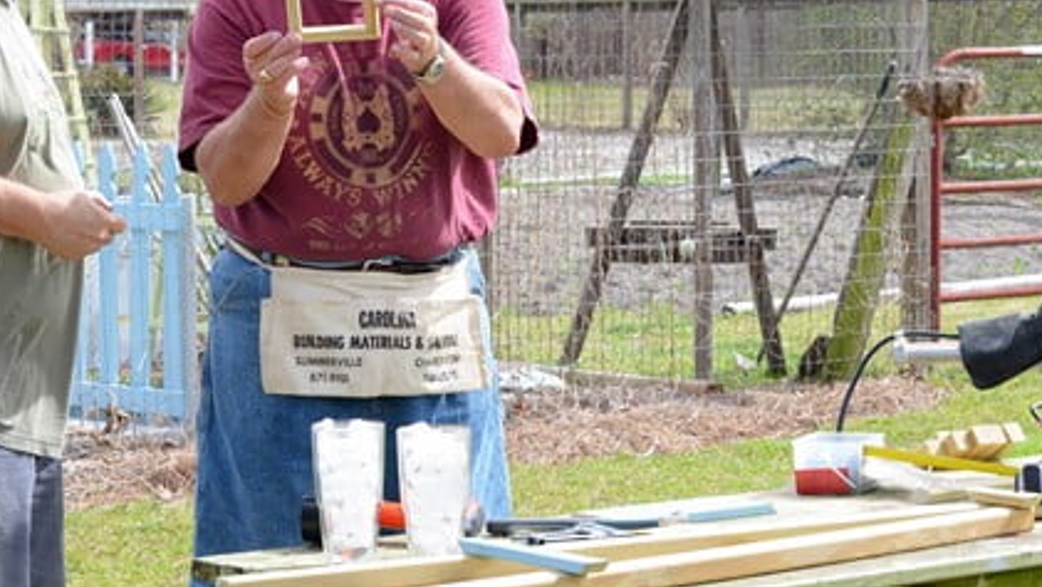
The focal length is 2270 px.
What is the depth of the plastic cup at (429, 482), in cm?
315.2
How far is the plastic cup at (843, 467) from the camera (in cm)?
372.7
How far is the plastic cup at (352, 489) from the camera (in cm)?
312.7
